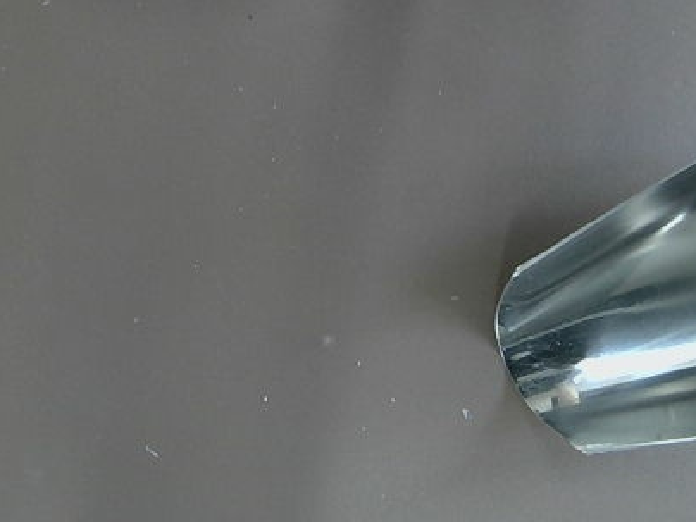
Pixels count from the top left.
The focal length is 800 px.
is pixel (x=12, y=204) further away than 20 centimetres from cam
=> yes
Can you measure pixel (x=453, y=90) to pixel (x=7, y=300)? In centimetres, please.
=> about 18.6 centimetres
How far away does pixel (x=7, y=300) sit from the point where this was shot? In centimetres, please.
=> about 30.8 centimetres
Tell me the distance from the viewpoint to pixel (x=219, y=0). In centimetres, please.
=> about 30.2 centimetres
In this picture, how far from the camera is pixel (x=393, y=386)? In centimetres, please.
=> about 30.1 centimetres
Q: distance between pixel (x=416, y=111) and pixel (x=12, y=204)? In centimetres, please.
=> about 15.6 centimetres
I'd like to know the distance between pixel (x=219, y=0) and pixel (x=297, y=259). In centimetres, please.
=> about 10.3 centimetres
